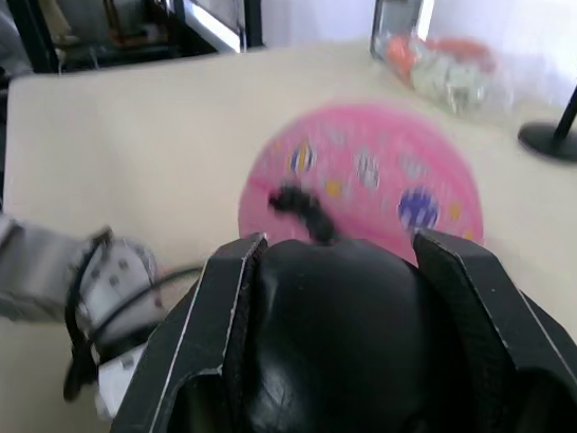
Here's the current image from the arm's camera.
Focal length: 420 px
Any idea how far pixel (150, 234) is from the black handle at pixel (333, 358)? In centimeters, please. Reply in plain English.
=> I get 37.6 cm.
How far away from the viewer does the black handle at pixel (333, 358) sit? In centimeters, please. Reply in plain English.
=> Roughly 6.4 cm from the viewpoint.
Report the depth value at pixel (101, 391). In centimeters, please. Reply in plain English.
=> 21.7 cm or so.
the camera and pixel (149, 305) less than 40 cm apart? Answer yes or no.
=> Yes
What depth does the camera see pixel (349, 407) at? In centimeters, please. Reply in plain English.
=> The depth is 6.0 cm.
